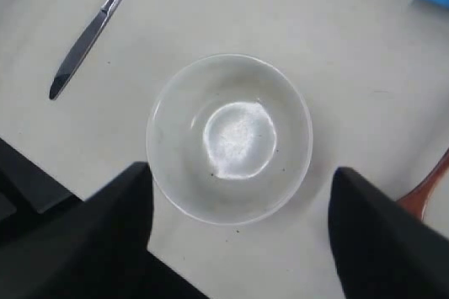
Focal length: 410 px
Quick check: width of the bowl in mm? Close to 125 mm.
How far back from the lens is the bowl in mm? The depth is 352 mm.
